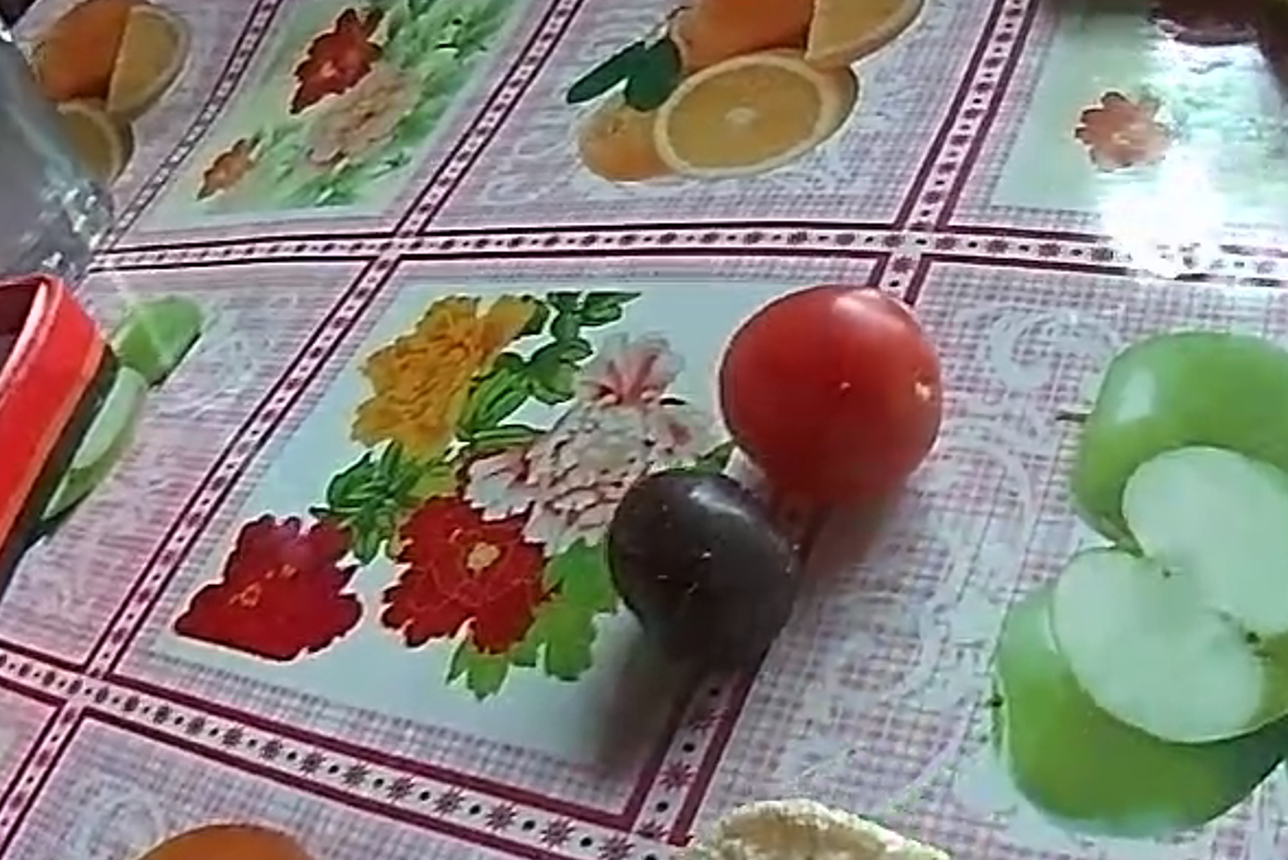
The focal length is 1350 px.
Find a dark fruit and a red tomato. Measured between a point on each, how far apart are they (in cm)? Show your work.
Dark fruit: at (700, 563), depth ≈ 17.6 cm
Red tomato: at (836, 375), depth ≈ 18.5 cm
Gap in the image plane ≈ 3.2 cm
Depth gap = 18.5 − 17.6 = 0.9 cm
Straight-line distance = √(gap in the image plane² + depth gap²) = √(3.2² + 0.9²) = 3.3 cm
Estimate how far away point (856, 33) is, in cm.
28.3
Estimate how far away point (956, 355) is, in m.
0.217
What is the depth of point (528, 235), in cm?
27.2
